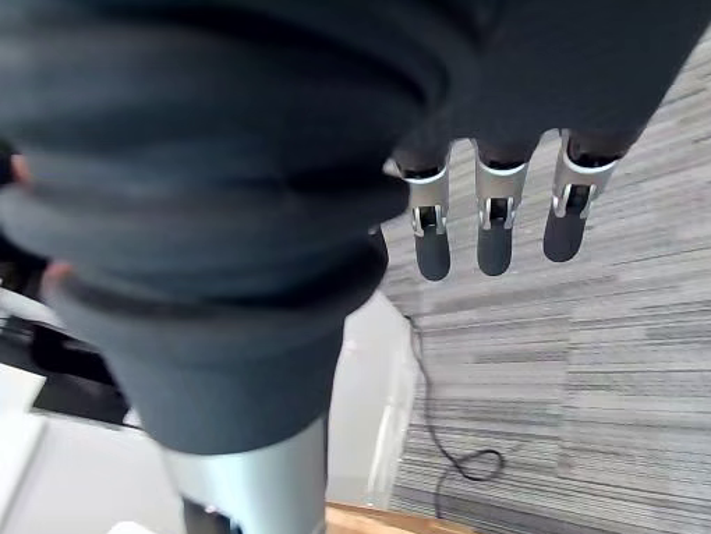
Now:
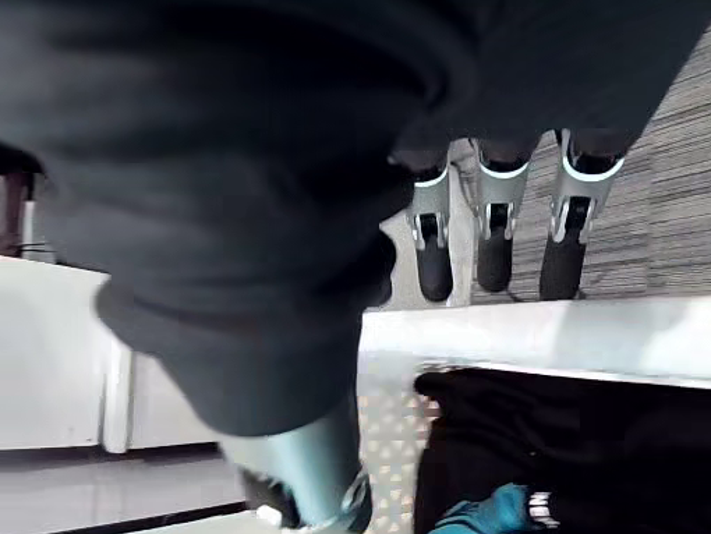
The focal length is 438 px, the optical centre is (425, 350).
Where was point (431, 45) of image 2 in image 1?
on the gripper
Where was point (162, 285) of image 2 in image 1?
on the gripper
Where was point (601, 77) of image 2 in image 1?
on the gripper
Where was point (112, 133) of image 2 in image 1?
on the gripper
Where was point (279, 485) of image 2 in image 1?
on the gripper
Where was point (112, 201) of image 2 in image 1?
on the gripper
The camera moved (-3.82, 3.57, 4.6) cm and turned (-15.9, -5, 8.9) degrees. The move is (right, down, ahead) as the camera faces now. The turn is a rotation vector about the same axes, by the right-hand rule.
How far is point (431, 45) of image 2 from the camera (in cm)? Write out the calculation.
Match in image 1: it moves with the camera, so can't triangulate
Estimated depth ≈ 4.8 cm
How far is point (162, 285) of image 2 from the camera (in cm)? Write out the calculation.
Match in image 1: it moves with the camera, so can't triangulate
Estimated depth ≈ 5.4 cm
